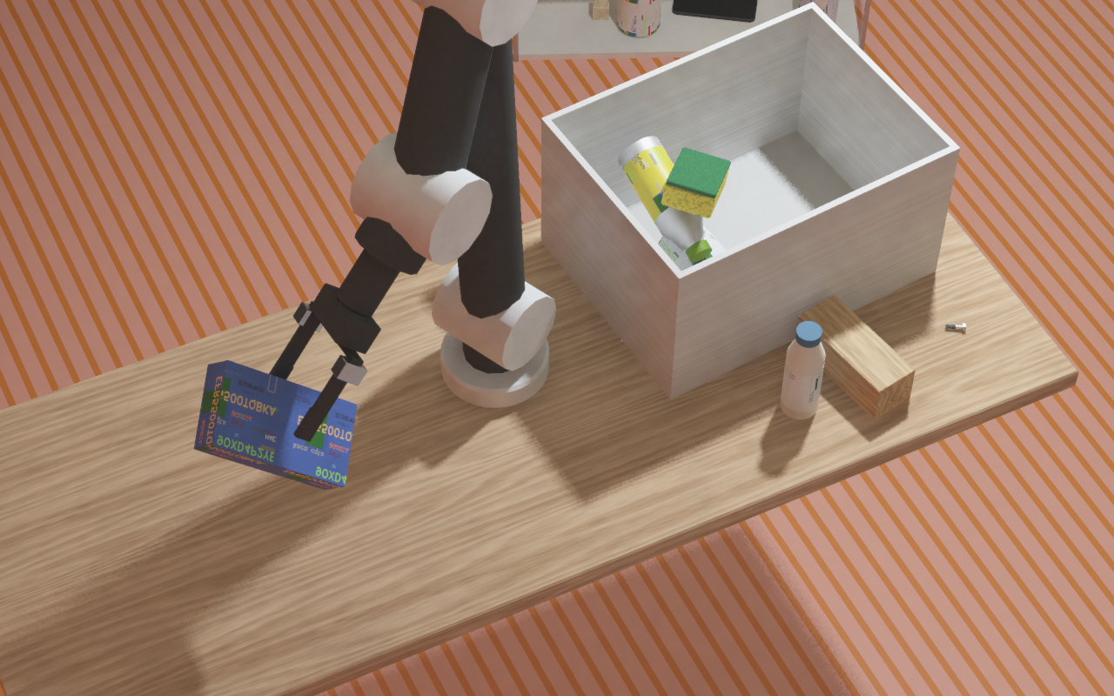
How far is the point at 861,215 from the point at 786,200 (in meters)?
0.268

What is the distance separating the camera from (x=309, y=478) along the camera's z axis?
2.534 m

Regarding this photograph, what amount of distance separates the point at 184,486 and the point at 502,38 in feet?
2.359

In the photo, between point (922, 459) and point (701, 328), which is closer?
point (701, 328)

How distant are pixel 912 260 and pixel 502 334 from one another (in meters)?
0.549

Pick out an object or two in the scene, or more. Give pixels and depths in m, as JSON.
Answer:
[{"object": "box", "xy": [268, 424], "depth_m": 2.495}, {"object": "bottle", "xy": [803, 372], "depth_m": 2.768}]

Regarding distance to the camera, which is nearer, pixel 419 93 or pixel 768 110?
pixel 419 93

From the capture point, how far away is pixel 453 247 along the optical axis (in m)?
2.445

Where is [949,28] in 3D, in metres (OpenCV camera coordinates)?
(0.754, -0.614, 4.552)

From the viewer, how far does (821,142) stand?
10.163ft

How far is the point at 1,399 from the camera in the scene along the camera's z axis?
3.955 m

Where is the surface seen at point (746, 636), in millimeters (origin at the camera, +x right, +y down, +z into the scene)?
(293, 446, 3668)

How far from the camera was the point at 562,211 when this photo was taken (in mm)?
2911

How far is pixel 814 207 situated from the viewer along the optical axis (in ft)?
10.019

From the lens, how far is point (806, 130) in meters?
3.120

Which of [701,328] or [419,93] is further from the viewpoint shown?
[701,328]

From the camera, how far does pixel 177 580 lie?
2682 millimetres

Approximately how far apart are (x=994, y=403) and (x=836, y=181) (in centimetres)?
39.9
